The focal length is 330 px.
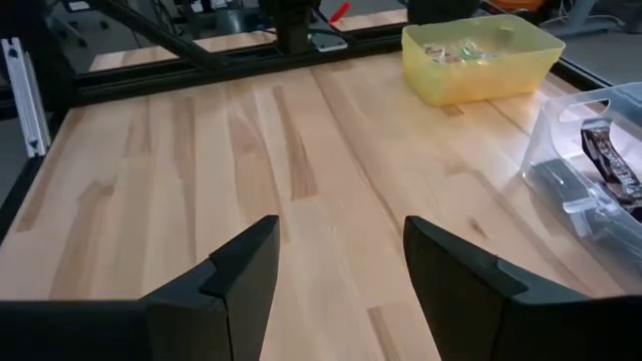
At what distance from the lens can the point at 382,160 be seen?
1.232ft

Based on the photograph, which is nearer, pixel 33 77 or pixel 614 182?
pixel 614 182

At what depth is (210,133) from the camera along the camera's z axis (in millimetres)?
427

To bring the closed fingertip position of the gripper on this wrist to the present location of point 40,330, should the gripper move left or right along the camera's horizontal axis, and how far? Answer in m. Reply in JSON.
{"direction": "left", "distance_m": 0.039}

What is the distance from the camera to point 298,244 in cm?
30.2

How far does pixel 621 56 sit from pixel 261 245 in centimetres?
306.2

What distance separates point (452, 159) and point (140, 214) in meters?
0.34

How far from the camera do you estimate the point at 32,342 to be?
0.111ft

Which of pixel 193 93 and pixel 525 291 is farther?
pixel 193 93

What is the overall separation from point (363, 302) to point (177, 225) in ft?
0.64

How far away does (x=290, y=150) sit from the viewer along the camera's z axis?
1.300 ft

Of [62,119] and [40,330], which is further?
[62,119]

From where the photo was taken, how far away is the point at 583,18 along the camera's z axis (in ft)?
7.75

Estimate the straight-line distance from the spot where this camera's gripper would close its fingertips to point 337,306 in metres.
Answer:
0.17

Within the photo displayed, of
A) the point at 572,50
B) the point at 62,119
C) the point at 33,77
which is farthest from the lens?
the point at 572,50

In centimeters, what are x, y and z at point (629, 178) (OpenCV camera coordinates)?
(30.5, 0.0, 31.7)

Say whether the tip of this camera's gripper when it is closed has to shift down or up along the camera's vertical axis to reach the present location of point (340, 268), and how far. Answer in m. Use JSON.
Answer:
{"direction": "down", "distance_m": 0.059}

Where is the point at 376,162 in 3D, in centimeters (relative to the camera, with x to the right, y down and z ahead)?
(6.6, -1.8, 37.3)

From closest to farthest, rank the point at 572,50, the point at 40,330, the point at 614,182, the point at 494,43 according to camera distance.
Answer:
1. the point at 40,330
2. the point at 614,182
3. the point at 494,43
4. the point at 572,50

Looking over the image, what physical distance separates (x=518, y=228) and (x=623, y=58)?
9.046 feet

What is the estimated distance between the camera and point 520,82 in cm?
43.9

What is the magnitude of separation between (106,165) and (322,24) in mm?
404

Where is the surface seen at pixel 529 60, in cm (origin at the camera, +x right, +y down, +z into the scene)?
(26.9, -15.1, 41.3)

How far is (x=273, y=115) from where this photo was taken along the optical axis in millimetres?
450

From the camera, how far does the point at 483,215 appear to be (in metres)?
0.32

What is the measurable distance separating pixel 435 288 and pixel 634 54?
121.88 inches

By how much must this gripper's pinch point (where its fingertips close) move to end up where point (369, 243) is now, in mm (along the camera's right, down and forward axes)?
(36, 40, 190)
